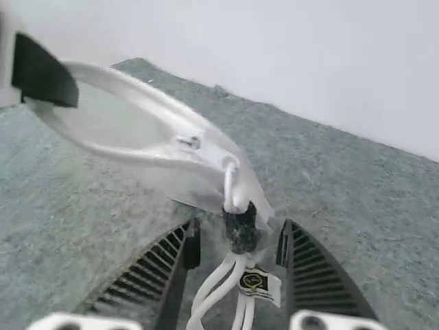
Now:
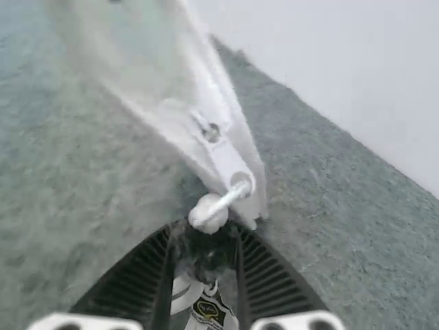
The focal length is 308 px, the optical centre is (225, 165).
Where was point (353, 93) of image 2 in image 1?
[323, 91]
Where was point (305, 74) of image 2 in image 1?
[276, 88]
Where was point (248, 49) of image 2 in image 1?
[222, 82]
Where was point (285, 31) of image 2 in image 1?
[246, 59]
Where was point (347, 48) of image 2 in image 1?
[302, 55]
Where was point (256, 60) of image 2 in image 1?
[232, 89]
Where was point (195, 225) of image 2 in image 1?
moved
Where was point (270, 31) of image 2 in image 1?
[234, 62]
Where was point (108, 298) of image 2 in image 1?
on the gripper
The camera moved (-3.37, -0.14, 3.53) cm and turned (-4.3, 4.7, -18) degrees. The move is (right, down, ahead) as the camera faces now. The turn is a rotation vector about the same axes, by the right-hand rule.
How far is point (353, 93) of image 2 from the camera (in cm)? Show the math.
Match in image 1: (323, 91)
Lens distortion: small
Corrected for the turn = (323, 91) rotated by (4.3, -4.7, 18) degrees = (319, 99)
Shift in x = 319 - 353 = -34 px
Pixels from centre = 319 - 225 = 94 px
Depth = (focal length × move right - pixels from centre × move ahead) / shift = (308 × (-3.37) - 94 × 3.53) / (-34) = (-1037.96 - 331.82) / (-34) = -1369.78 / (-34) = 40.3 cm
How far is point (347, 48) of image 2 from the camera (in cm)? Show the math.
Match in image 1: (302, 55)
Lens distortion: small
Corrected for the turn = (302, 55) rotated by (4.3, -4.7, 18) degrees = (311, 57)
Shift in x = 311 - 347 = -36 px
Pixels from centre = 311 - 225 = 86 px
Depth = (focal length × move right - pixels from centre × move ahead) / shift = (308 × (-3.37) - 86 × 3.53) / (-36) = (-1037.96 - 303.58) / (-36) = -1341.54 / (-36) = 37.3 cm
